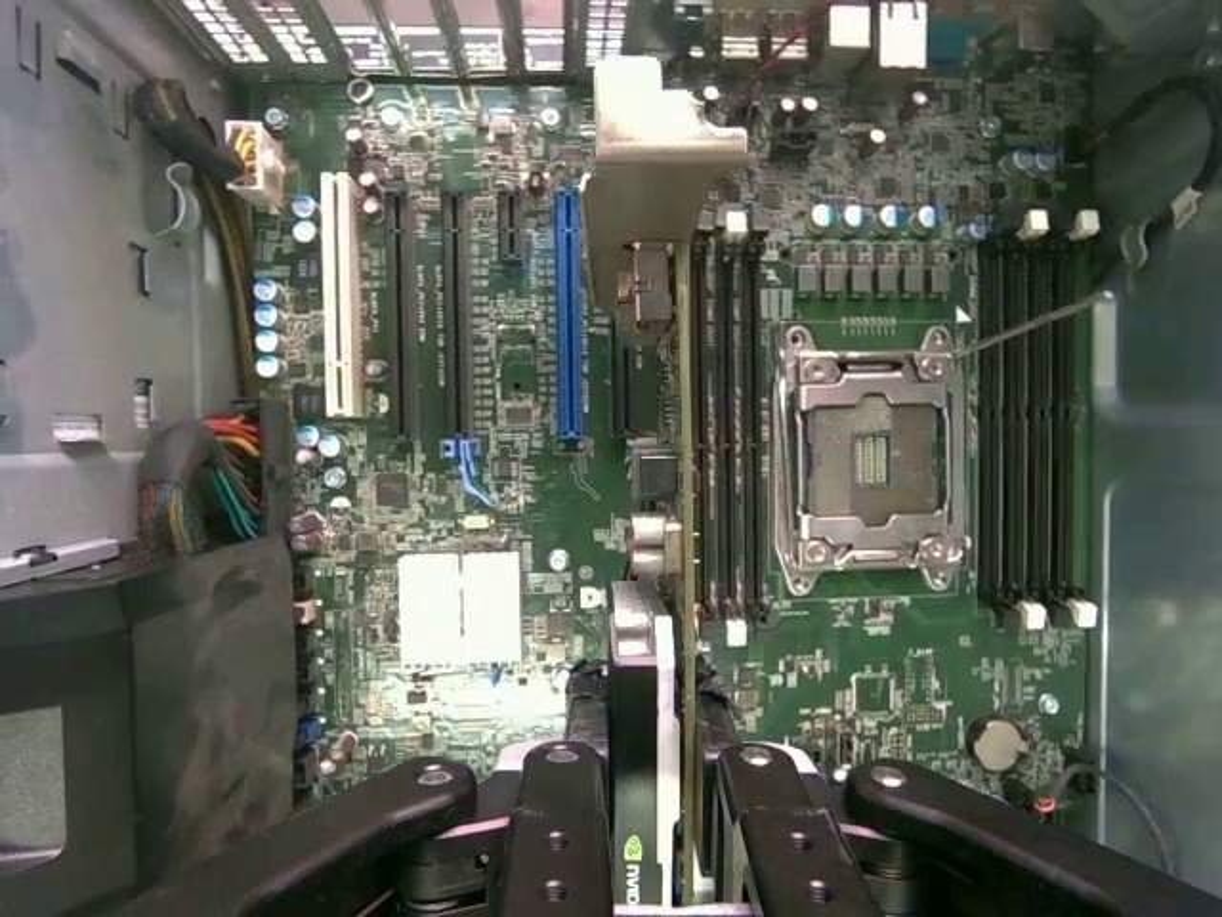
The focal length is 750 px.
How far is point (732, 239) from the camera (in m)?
0.271
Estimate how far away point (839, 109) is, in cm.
28.6
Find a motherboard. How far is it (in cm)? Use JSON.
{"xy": [489, 425], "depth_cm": 28.2}
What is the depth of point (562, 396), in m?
0.273
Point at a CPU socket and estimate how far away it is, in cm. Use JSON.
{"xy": [867, 425], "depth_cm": 28.8}
